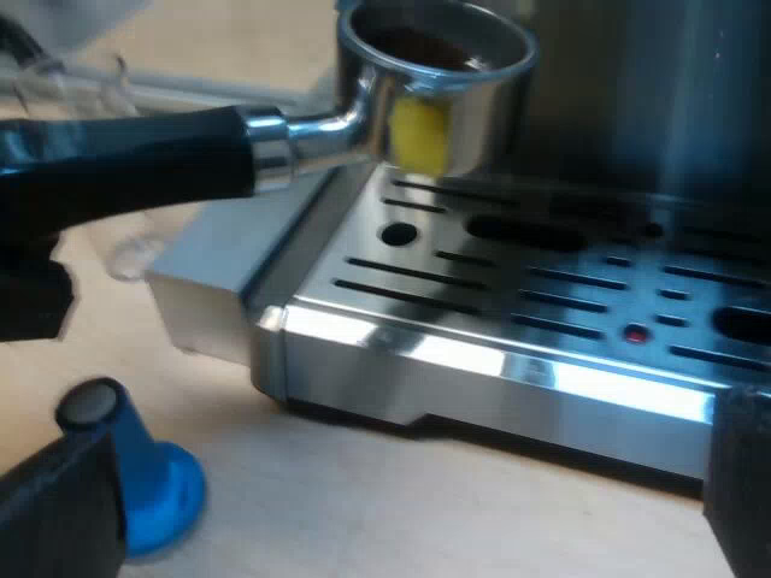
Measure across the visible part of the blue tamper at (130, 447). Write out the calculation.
Actual size ≈ 7.2 cm
Edge pixels: (94, 380), (178, 537)
Apparent size = √((178 - 94)² + (537 - 380)²) = 178 px
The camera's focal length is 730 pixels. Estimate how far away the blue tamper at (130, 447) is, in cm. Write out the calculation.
Distance from the camera = focal length · actual size / apparent size = 730 · 7.2 / 178 = 29.5 cm
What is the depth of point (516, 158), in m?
0.369
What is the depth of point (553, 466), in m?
0.313
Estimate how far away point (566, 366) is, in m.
0.284
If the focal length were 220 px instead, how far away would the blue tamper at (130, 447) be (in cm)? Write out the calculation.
Distance from the camera = focal length · actual size / apparent size = 220 · 7.2 / 178 = 8.9 cm
